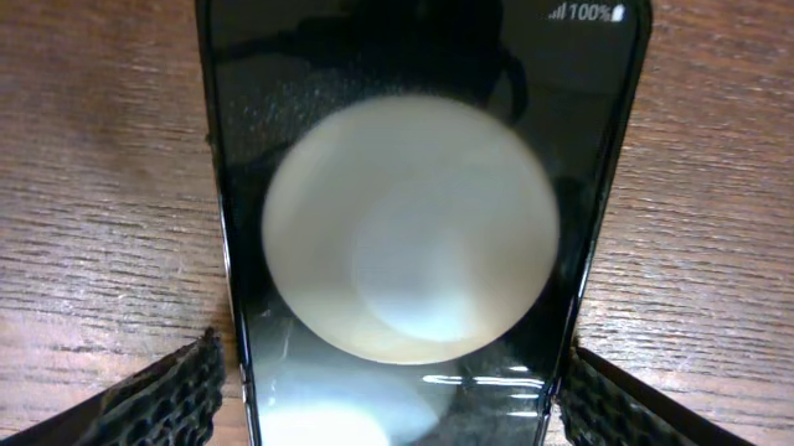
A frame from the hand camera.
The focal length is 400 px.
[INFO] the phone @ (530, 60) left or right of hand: right
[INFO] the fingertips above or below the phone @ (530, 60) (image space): below
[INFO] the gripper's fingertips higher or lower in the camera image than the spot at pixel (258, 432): higher
